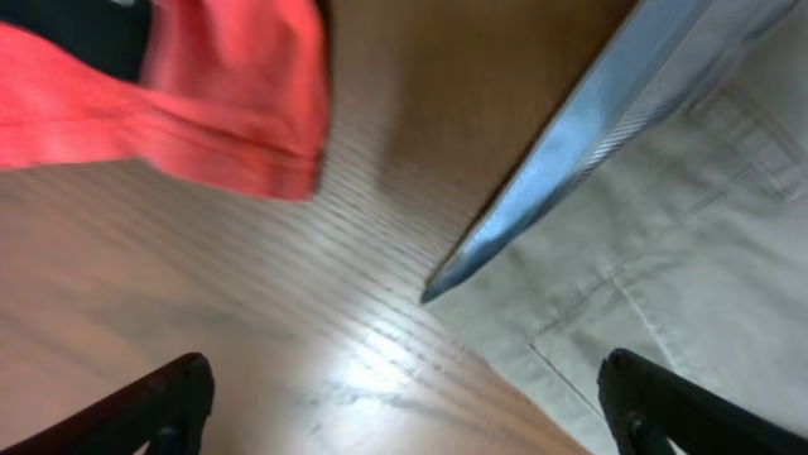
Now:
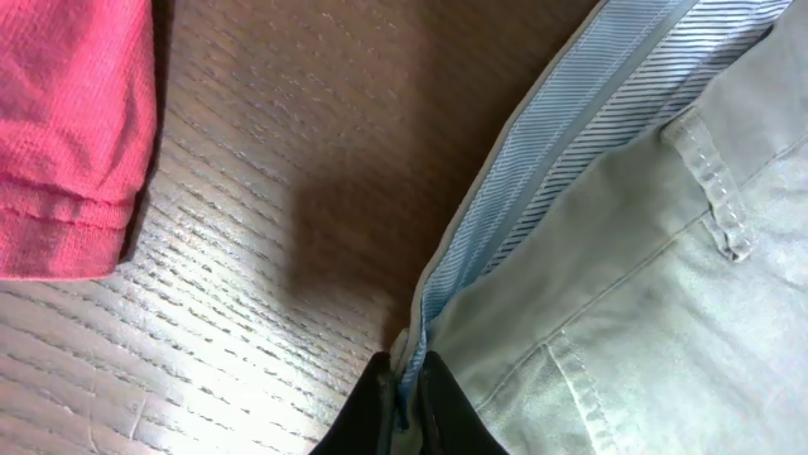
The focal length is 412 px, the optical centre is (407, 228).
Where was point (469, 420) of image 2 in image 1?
on the gripper
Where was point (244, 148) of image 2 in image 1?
[378, 118]
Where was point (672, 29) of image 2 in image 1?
out of view
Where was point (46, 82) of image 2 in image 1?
[278, 94]
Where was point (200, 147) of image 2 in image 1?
[352, 120]
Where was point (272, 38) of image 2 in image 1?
[390, 45]
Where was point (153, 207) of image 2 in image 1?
[329, 160]
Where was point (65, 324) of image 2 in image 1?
[287, 231]
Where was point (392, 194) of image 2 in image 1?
[475, 139]
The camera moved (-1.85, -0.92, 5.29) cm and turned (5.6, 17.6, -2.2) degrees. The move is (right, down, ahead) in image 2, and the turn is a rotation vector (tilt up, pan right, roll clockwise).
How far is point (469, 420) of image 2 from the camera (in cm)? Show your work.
In image 1: it moves with the camera, so can't triangulate
Depth ≈ 6.2 cm
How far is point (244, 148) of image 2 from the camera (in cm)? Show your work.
In image 1: (378, 118)
Lens distortion: small
Corrected for the turn = (378, 118) rotated by (-5.6, -17.6, 2.2) degrees = (250, 151)
Disparity in x = 250 - 244 = 6 px, too small to triangulate
Depth ≈ 10.2 cm
